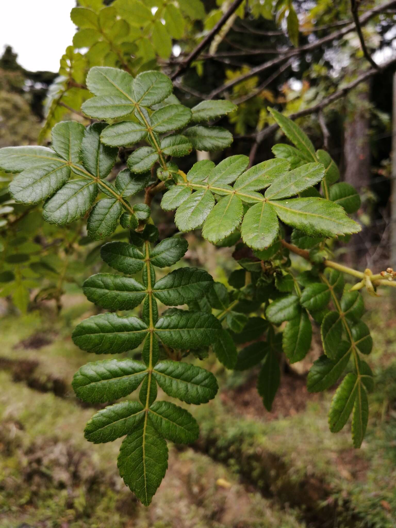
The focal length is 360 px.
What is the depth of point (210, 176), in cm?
14.6
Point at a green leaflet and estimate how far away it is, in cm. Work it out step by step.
Pixel: (143, 460)
Edge pixels: (142, 503), (146, 416)
Apparent span = √((146 - 142)² + (503 - 416)²) = 87 px
True span ≈ 3.2 cm
Distance = focal length × true span / apparent span = 360 × 3.2 / 87 = 13.2 cm
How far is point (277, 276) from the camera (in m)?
0.166
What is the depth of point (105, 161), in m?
0.154
